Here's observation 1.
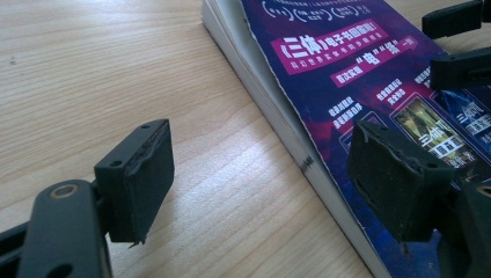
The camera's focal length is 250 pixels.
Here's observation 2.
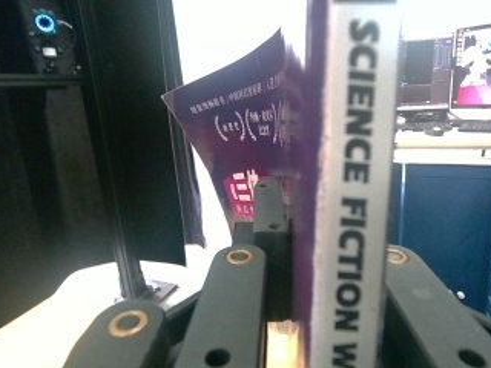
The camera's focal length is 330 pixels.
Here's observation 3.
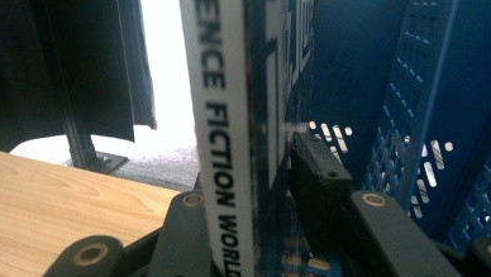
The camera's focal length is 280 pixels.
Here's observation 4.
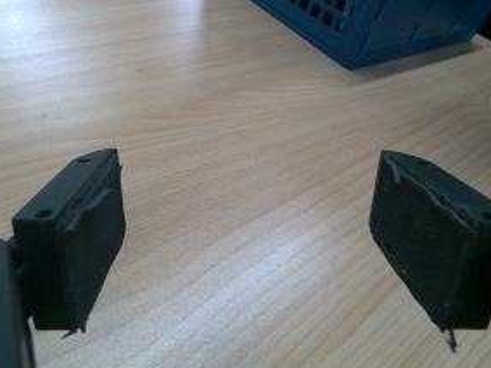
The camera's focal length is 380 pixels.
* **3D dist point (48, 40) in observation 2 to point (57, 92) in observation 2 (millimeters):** 195
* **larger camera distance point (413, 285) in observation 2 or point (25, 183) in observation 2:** point (25, 183) in observation 2
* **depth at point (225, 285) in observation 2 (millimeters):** 65
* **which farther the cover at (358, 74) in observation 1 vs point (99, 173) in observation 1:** cover at (358, 74) in observation 1
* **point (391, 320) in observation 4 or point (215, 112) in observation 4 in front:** point (391, 320) in observation 4
